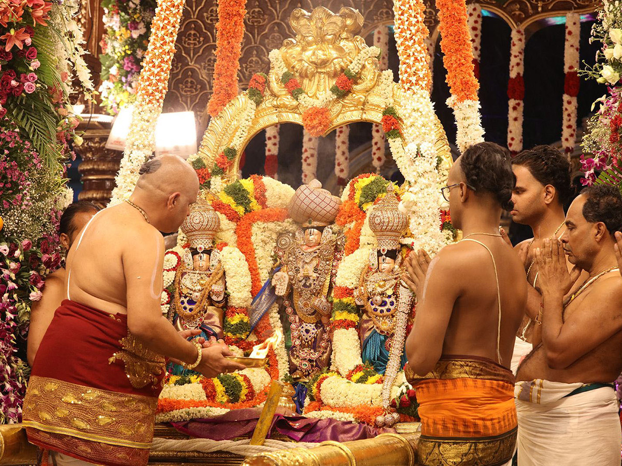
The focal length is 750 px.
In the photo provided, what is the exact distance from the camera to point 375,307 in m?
5.47

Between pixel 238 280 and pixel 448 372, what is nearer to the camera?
pixel 448 372

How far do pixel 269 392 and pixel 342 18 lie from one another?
137 inches

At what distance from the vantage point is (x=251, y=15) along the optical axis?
10336mm

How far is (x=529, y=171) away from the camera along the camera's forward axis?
12.9ft

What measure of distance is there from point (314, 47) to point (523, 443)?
4.01m

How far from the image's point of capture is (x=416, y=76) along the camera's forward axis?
19.4 ft

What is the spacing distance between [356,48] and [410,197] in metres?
1.62

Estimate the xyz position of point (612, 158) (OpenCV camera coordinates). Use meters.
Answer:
(1.68, -0.42, 4.16)

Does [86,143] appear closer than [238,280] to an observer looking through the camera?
No

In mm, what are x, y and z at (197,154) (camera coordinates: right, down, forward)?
(-1008, -699, 6637)

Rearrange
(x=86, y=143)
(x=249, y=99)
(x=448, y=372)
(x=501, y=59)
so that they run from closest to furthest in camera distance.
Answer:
(x=448, y=372), (x=249, y=99), (x=86, y=143), (x=501, y=59)

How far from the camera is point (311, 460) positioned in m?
2.67

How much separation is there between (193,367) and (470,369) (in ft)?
4.53

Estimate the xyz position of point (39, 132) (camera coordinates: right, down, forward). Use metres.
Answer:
(-1.69, -0.62, 4.64)

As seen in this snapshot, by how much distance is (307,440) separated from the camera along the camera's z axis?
485 cm

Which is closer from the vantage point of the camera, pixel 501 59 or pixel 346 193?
pixel 346 193

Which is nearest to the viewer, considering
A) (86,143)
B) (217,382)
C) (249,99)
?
(217,382)

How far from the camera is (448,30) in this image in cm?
607

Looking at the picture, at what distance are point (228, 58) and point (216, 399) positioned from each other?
3.14 meters

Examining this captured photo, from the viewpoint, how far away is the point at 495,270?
2746 mm

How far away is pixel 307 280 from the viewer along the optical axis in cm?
582

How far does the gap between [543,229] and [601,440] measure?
114 centimetres
